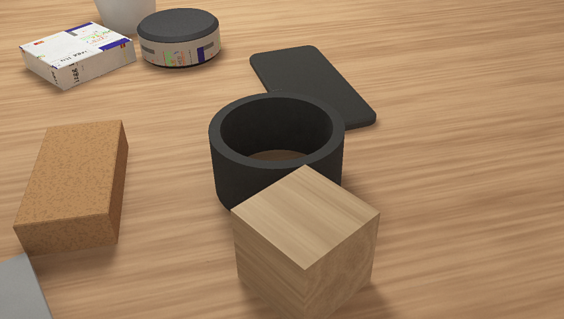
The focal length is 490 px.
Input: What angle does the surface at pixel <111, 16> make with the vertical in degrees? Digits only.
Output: 9
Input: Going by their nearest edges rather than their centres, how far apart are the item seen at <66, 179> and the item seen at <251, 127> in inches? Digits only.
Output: 2.6
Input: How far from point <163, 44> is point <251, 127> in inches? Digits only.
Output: 6.8
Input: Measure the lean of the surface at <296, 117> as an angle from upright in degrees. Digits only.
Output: 0
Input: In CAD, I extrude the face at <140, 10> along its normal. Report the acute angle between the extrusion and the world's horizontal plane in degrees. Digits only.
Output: 9
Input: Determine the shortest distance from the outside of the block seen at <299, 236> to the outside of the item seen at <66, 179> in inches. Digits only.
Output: 3.3
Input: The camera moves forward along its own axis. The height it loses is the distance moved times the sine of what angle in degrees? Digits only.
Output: 38
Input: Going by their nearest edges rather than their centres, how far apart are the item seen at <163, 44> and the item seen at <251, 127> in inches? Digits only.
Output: 6.0
